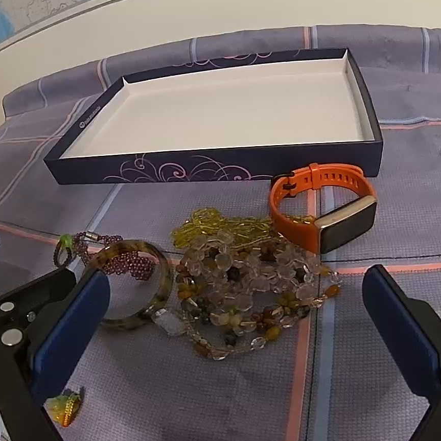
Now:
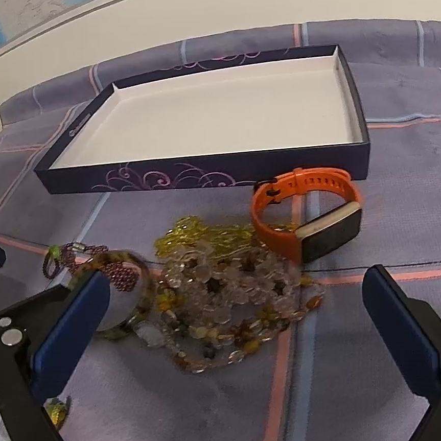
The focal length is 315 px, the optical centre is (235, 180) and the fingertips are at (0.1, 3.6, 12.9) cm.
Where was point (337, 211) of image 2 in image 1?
[353, 204]
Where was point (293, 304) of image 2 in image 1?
[312, 291]
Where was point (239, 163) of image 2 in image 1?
[256, 157]
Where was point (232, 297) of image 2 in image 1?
[253, 285]
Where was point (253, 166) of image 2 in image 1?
[269, 160]
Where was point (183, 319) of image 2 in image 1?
[204, 307]
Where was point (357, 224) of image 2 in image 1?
[371, 217]
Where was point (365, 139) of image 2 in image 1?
[377, 138]
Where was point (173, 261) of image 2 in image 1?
[193, 250]
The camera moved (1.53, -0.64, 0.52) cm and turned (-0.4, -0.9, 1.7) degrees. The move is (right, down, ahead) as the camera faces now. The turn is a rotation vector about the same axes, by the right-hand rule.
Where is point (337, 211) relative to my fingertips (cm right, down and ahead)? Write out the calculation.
Match in image 1: (353, 204)
Lens distortion: too large to triangulate
Depth ≈ 16.6 cm
Right of the camera ≈ 5.6 cm
Down from the camera ≈ 1.7 cm
From the fingertips = (right, down, depth) − fingertips = (5.6, 1.7, 16.6) − (0.1, 3.6, 12.9) = (5.5, -1.9, 3.7) cm
If I closed now, would that point be between the fingertips? no
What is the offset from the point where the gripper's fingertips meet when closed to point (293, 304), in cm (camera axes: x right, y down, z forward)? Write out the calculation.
Match in image 1: (312, 291)
Lens distortion: too large to triangulate
Depth ≈ 14.8 cm
Right of the camera ≈ 2.9 cm
Down from the camera ≈ 6.2 cm
From the fingertips = (right, down, depth) − fingertips = (2.9, 6.2, 14.8) − (0.1, 3.6, 12.9) = (2.8, 2.6, 1.9) cm
If I closed now, would that point be between the fingertips? no
